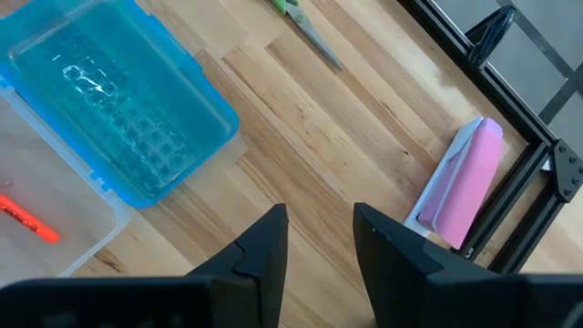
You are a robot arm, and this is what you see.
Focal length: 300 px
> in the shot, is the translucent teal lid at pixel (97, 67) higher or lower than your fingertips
higher
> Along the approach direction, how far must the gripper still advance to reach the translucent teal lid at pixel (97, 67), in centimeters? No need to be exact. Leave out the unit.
23
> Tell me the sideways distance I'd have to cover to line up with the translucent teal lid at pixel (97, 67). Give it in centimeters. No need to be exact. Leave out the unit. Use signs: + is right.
-22
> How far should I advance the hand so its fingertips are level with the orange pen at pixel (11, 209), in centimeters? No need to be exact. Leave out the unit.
15
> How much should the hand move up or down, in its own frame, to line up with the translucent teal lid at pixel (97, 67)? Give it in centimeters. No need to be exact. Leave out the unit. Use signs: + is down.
-4
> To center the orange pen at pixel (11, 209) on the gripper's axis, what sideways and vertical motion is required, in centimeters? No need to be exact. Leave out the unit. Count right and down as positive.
[-28, 8]
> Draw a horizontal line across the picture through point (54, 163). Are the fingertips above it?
no
